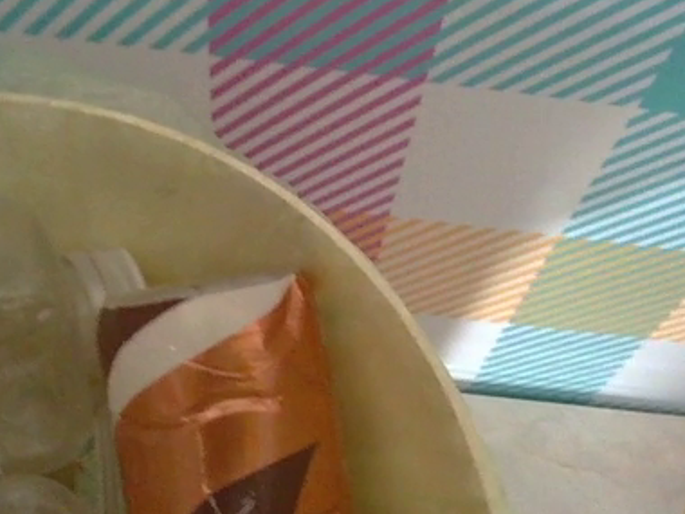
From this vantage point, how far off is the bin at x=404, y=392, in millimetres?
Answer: 169 mm
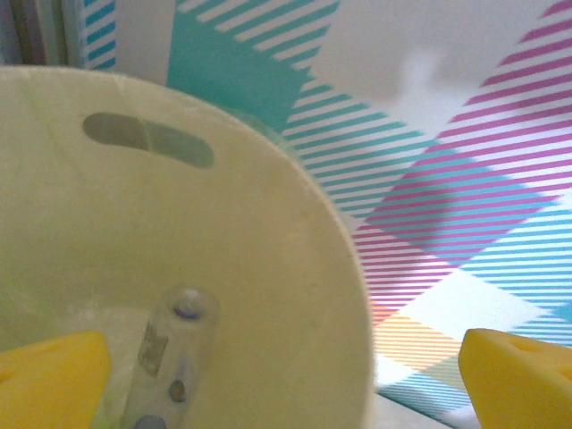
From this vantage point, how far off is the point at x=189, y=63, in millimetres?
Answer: 226 mm
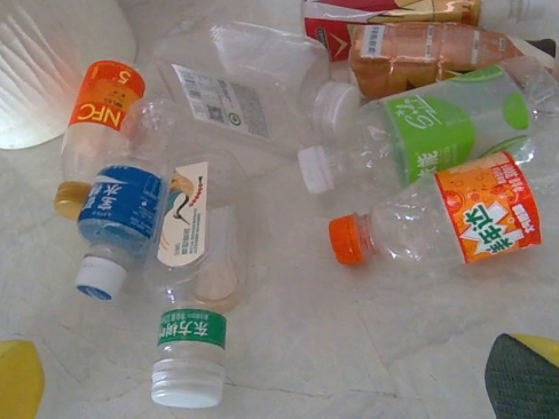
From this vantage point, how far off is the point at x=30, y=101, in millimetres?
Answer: 427 mm
